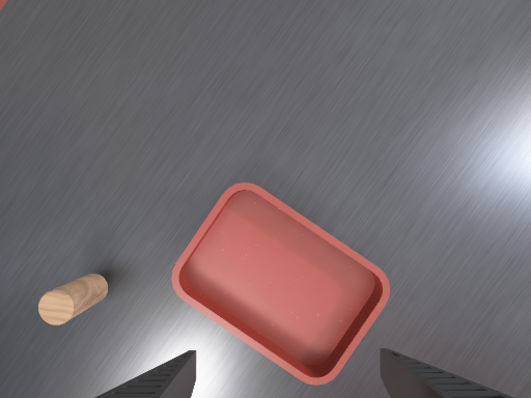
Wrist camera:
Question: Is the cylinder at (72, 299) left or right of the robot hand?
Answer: left

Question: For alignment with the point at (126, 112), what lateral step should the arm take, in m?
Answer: left by 0.143 meters

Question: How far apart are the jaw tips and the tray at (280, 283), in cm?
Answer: around 13.1 centimeters

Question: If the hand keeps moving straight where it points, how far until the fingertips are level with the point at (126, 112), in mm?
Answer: around 133 millimeters

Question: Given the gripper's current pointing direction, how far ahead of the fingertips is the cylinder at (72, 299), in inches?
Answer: around 3.4 inches

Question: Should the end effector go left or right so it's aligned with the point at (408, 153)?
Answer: right

